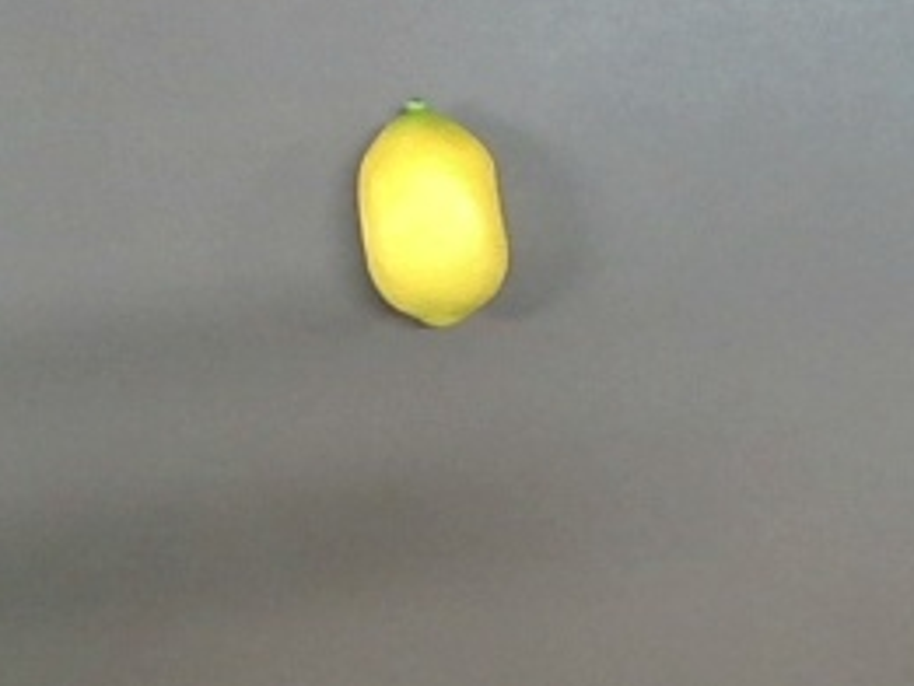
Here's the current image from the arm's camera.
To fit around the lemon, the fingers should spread 54 mm.
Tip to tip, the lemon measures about 91 mm.
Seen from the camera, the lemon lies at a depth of 535 mm.
